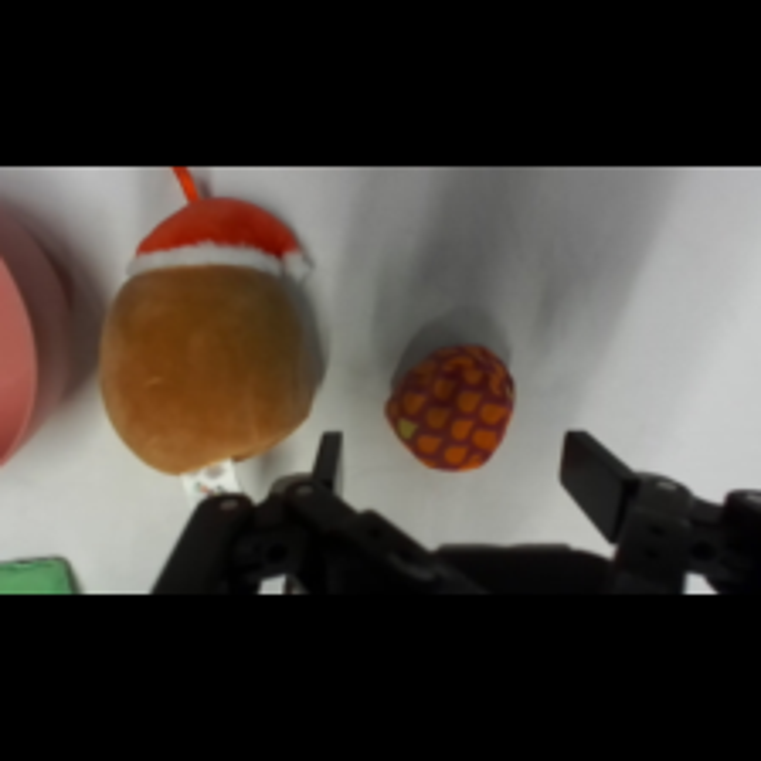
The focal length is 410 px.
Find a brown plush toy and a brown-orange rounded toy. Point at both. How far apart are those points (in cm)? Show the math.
Brown plush toy: pixel (205, 358), depth ~ 16.7 cm
Brown-orange rounded toy: pixel (453, 409), depth ~ 20.0 cm
Difference across the image ~ 10.9 cm
Depth difference = 20.0 - 16.7 = 3.3 cm
Total distance = sqrt(difference across the image**2 + depth difference**2) = sqrt(10.9**2 + 3.3**2) = 11.4 cm
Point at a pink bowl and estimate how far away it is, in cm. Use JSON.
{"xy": [35, 314], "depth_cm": 18.0}
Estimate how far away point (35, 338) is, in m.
0.179
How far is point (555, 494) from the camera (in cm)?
26.8
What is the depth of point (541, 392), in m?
0.249
